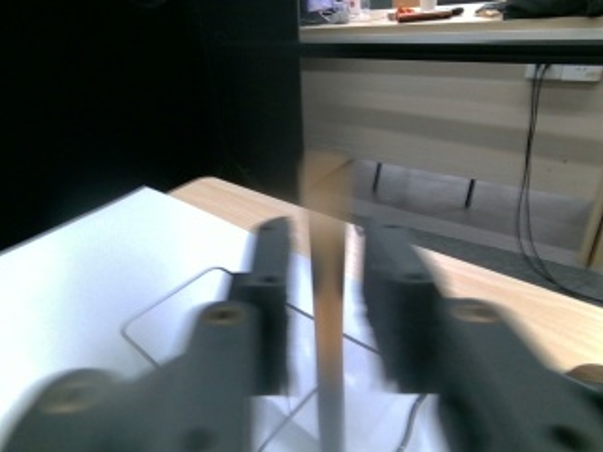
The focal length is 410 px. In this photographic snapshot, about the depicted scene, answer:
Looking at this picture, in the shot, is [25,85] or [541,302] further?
[25,85]

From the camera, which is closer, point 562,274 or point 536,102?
point 536,102

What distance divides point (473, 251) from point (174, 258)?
1.259 metres

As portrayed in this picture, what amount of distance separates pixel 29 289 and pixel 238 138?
3.627 feet

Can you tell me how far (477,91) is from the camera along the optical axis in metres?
1.244

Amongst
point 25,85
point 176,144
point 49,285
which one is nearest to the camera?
point 49,285

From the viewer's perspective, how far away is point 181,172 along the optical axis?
1500 millimetres

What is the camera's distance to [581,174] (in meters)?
1.192

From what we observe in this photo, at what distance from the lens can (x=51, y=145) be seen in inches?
44.28

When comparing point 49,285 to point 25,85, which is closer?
point 49,285

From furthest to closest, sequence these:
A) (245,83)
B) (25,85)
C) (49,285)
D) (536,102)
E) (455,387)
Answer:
(245,83) → (536,102) → (25,85) → (49,285) → (455,387)

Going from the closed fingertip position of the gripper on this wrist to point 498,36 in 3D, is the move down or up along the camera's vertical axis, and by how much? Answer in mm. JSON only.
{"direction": "up", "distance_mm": 423}

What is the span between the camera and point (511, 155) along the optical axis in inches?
50.17

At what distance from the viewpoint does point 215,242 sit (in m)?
0.430

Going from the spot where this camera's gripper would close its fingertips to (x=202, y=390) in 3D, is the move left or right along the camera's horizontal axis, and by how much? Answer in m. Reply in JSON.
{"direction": "left", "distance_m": 0.019}

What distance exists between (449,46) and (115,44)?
37.09 inches

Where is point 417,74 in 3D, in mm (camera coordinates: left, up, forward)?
(-373, 490, 1329)

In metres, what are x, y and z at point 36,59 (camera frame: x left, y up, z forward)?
(0.697, 0.439, 1.046)

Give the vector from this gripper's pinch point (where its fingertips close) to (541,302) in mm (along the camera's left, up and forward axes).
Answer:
(-190, -54, 225)

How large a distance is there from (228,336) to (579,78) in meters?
1.295

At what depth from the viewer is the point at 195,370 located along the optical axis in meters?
0.060

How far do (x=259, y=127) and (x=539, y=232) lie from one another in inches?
41.93

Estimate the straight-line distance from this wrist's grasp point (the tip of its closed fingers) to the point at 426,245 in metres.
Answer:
1.453

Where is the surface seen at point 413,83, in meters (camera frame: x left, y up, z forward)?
(-0.368, 0.468, 1.354)

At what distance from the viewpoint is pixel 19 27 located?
100.3 cm

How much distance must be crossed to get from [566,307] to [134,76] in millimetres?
1310

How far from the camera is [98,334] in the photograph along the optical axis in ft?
1.076
